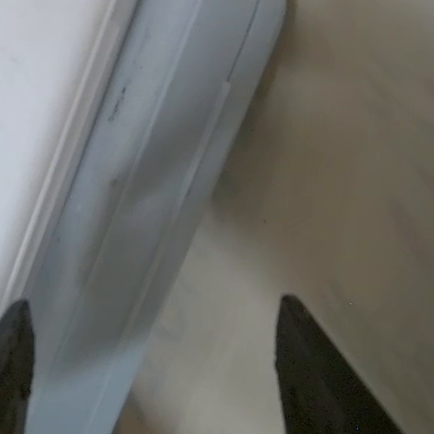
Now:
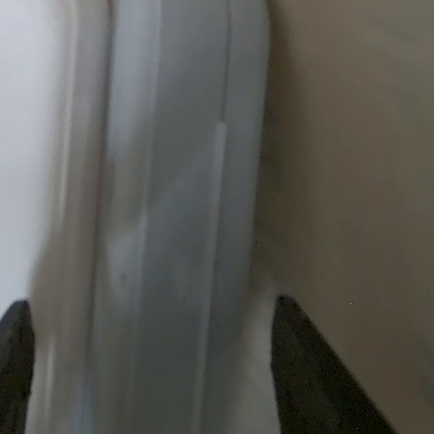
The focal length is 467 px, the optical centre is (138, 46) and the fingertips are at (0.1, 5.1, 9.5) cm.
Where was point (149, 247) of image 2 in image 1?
[141, 162]
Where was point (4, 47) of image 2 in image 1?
out of view
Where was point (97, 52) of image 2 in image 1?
out of view
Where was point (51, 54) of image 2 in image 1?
out of view
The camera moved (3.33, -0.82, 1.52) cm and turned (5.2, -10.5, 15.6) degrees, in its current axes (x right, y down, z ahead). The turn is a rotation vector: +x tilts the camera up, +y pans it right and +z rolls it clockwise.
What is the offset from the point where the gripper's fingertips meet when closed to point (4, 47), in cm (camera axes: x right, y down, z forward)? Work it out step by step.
Same point in image 1: out of view, so can't triangulate
Depth by eye: about 10.2 cm
Right of the camera = (x - centre x) * depth / focal length = (4 - 138) * 10.2 / 467 = -2.9 cm
Down from the camera = (y - centre y) * depth / focal length = (47 - 46) * 10.2 / 467 = 0.0 cm
Offset = (right, down, depth) - fingertips = (-2.9, 0.0, 10.2) - (0.1, 5.1, 9.5) = (-3.0, -5.1, 0.7) cm
Would the fingertips close on that exact spot? no
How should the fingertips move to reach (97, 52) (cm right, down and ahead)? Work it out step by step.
Same point in image 1: out of view, so can't triangulate
Depth by eye: about 10.4 cm
Right of the camera = (x - centre x) * depth / focal length = (97 - 138) * 10.4 / 467 = -0.9 cm
Down from the camera = (y - centre y) * depth / focal length = (52 - 46) * 10.4 / 467 = 0.1 cm
Offset = (right, down, depth) - fingertips = (-0.9, 0.1, 10.4) - (0.1, 5.1, 9.5) = (-1.0, -5.0, 0.9) cm
Would the fingertips close on that exact spot? no
